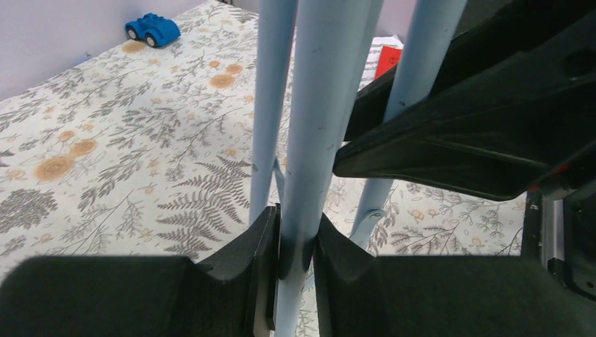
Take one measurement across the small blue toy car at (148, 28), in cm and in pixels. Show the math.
True span ≈ 9.0 cm
Opposite edges: (129, 22), (175, 38)
Span in pixels = sqrt((175 - 129)^2 + (38 - 22)^2) = 49 px
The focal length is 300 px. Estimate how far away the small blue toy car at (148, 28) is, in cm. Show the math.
Depth = focal length * true span / span in pixels = 300 * 9.0 / 49 = 55.1 cm
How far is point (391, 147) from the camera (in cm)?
10.9
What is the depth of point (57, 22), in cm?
46.9
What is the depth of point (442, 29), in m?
0.086
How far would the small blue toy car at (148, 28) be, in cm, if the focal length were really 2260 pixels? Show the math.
Depth = focal length * true span / span in pixels = 2260 * 9.0 / 49 = 415.1 cm
